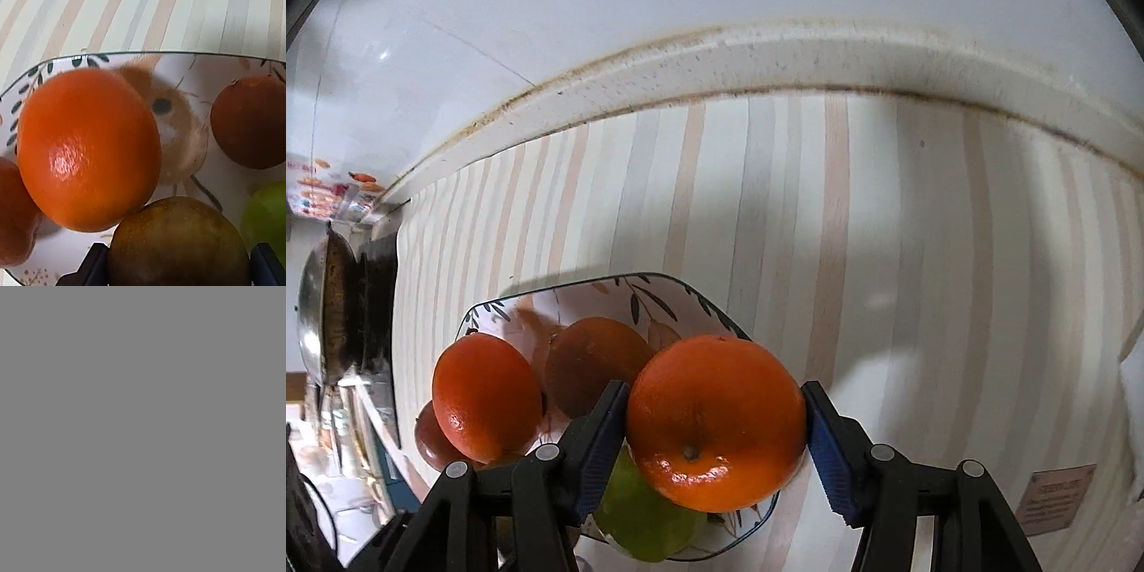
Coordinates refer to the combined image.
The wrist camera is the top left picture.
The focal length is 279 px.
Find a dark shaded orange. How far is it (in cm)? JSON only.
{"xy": [256, 122], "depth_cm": 14.0}
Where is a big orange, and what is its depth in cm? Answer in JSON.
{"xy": [86, 148], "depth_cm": 11.3}
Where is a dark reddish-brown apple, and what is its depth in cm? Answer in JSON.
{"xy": [179, 269], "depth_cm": 9.0}
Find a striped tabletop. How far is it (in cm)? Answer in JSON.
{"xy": [131, 2], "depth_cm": 20.5}
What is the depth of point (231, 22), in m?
0.206
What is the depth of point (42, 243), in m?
0.170
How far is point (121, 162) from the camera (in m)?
0.121
